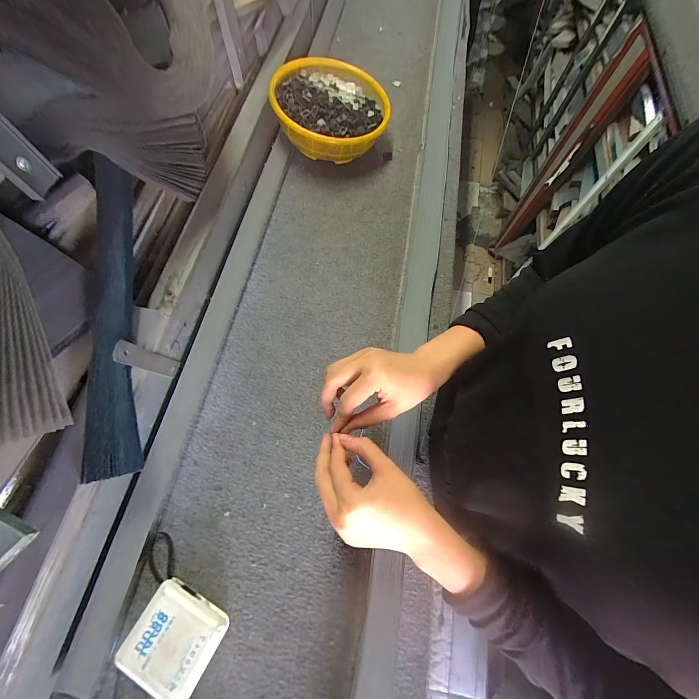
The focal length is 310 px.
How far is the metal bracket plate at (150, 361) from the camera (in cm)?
40.0
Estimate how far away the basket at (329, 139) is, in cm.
62.2
